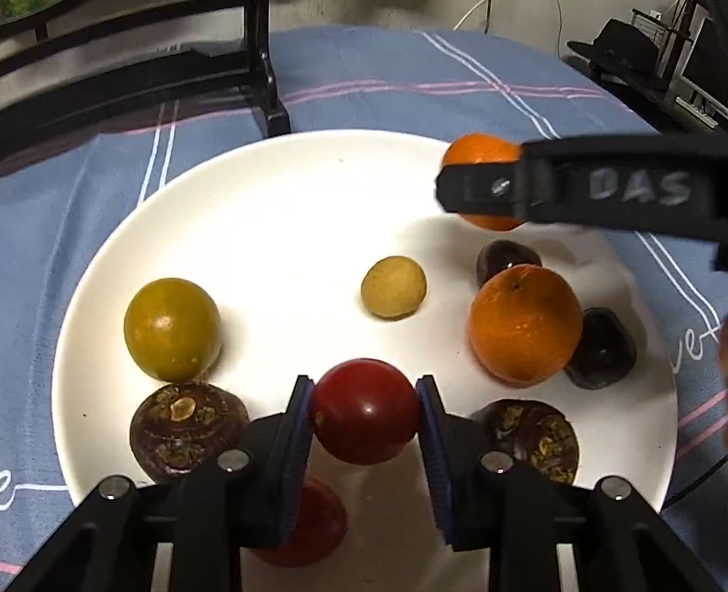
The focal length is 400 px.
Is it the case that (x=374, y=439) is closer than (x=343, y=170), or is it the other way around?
(x=374, y=439)

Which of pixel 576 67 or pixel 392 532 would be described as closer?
pixel 392 532

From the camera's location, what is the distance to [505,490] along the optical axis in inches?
2.70

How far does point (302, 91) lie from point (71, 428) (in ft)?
1.010

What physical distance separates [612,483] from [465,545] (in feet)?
0.110

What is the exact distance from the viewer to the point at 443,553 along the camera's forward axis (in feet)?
0.377

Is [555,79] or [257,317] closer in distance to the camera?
[257,317]

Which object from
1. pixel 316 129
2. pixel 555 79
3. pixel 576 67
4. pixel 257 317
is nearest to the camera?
pixel 257 317

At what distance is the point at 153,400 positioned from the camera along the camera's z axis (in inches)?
4.73

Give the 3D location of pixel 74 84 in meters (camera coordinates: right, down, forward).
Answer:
(-0.225, -0.161, 0.218)

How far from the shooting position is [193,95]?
0.881 feet

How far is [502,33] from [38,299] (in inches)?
47.42

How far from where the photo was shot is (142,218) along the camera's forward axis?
16.6 centimetres

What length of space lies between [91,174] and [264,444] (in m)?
0.254

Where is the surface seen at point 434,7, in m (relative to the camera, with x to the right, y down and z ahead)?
(0.181, -0.733, 0.822)

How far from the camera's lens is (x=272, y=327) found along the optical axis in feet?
0.552

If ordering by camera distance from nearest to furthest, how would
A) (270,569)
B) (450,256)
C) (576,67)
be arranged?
(270,569), (450,256), (576,67)

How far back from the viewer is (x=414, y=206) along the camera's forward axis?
0.710 feet

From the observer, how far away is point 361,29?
41.7 cm

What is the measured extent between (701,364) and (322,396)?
213 millimetres

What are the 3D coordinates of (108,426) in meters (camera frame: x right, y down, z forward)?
(-0.092, 0.048, 0.119)

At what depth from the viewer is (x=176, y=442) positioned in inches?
4.26

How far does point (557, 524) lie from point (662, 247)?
9.52 inches
